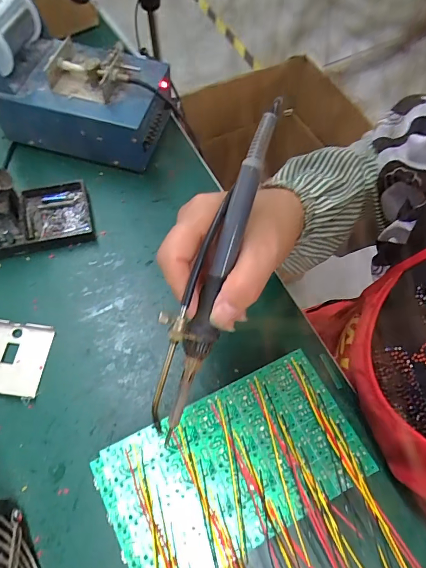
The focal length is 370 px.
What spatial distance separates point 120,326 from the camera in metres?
0.37

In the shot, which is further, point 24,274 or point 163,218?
point 163,218

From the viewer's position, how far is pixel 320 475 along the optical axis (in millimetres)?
266

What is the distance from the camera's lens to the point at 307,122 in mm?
1123

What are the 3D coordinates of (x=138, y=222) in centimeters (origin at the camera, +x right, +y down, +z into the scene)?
(-8.7, -7.1, 43.2)

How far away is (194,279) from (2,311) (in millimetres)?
247

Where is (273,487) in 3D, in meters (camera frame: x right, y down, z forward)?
(0.043, 0.147, 0.262)

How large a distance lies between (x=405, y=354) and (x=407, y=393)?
30mm

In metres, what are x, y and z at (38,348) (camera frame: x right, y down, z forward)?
(-0.170, 0.062, 0.352)

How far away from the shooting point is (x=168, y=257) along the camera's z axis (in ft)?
0.71

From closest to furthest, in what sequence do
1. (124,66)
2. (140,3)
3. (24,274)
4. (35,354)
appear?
(35,354) → (24,274) → (124,66) → (140,3)

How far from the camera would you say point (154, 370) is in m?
0.35

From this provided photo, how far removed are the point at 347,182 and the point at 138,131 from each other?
0.787ft

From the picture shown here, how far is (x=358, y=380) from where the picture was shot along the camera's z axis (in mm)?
300

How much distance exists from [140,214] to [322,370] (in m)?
0.27

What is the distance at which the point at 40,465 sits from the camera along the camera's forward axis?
0.31 m

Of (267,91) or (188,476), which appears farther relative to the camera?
(267,91)

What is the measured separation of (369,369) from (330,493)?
95mm

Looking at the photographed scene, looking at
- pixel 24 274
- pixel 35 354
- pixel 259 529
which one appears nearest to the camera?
pixel 259 529

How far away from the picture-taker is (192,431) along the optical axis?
0.28m

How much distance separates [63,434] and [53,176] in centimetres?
31.7

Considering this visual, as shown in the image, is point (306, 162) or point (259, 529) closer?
point (259, 529)

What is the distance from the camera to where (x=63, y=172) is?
0.47 meters
